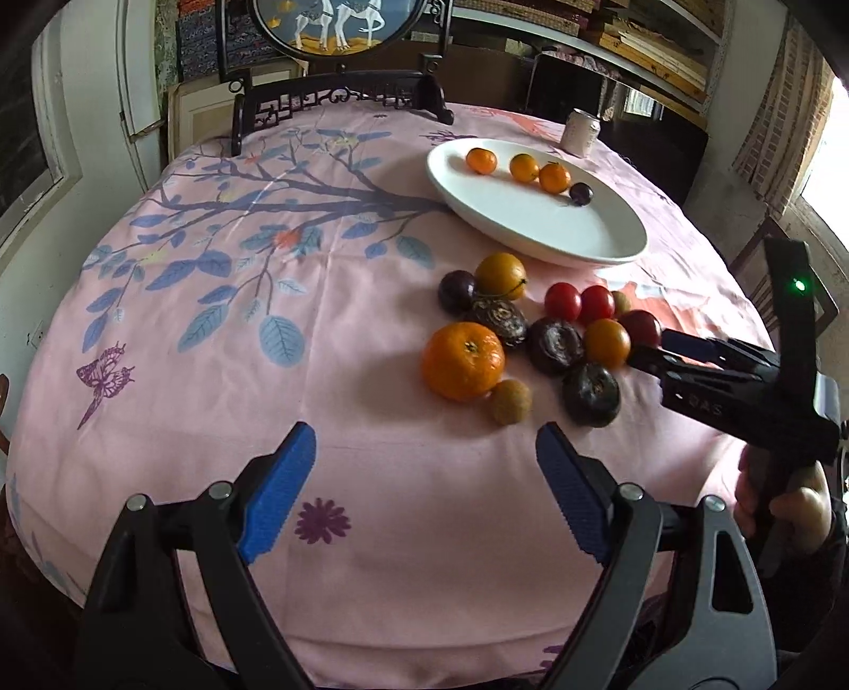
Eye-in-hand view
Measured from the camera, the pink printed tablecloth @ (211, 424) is 0.151 metres away.
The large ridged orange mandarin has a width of 0.045 metres.
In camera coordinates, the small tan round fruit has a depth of 0.166 metres.
